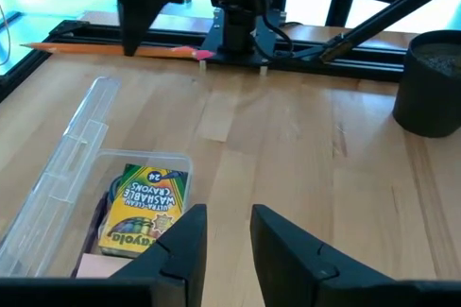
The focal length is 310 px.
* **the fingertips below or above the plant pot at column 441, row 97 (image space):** below
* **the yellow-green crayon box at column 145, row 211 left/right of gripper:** left
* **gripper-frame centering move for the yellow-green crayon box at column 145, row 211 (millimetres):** left: 65, down: 87
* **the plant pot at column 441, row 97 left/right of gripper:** right
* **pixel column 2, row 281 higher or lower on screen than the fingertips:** lower
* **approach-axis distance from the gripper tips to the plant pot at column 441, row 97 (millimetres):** 270
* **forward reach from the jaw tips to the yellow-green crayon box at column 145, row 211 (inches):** 6.9
